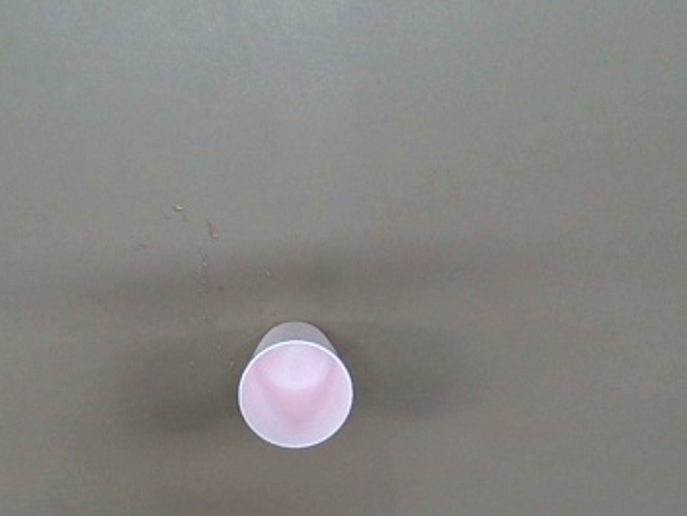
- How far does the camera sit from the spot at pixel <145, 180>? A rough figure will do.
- 54 centimetres
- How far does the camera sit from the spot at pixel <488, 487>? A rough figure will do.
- 61 centimetres
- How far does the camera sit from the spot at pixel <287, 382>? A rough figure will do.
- 55 centimetres
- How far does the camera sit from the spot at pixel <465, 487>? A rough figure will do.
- 61 centimetres
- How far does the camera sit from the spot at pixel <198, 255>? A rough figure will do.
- 55 centimetres
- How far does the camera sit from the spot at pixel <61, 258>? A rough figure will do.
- 55 centimetres
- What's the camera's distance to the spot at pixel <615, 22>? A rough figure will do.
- 54 centimetres
